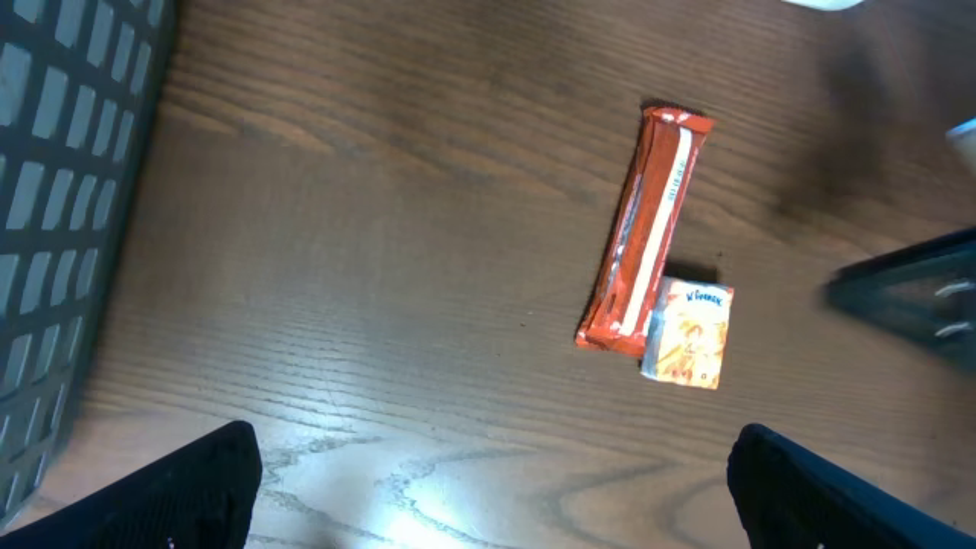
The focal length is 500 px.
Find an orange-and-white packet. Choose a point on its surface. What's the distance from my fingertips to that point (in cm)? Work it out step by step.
Where the fingertips would meet: pixel (485, 451), depth ~ 9.5 cm
Orange-and-white packet: pixel (676, 128), depth ~ 34.5 cm
Forward = object depth - fingertip depth = 34.5 - 9.5 = 25.0 cm
Right of the fingertips ~ 13.1 cm
Down from the fingertips ~ -13.6 cm
Distance = sqrt(forward**2 + right**2 + down**2) = sqrt(25.0**2 + 13.1**2 + (-13.6)**2) = 31.3 cm
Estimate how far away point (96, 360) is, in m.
0.300
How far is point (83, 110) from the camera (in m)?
0.221
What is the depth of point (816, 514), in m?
0.072
